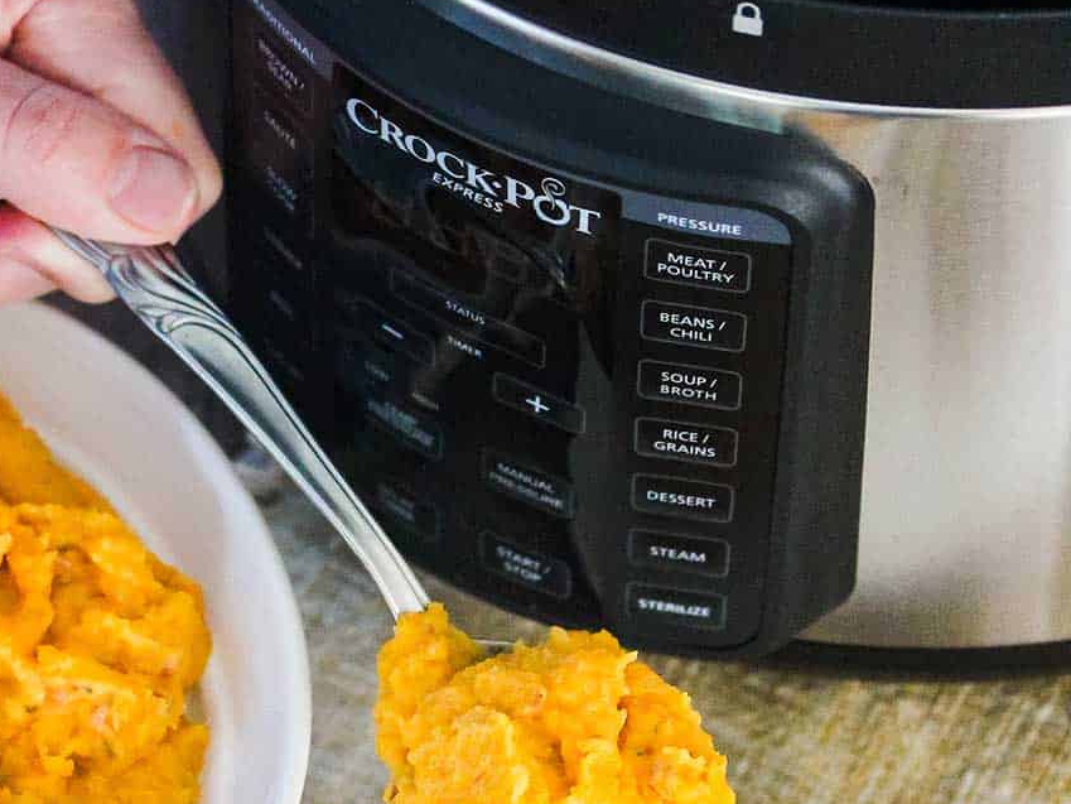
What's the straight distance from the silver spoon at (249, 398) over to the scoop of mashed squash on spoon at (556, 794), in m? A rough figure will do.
0.12
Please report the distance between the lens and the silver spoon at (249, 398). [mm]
732
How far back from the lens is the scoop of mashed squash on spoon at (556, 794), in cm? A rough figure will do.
66
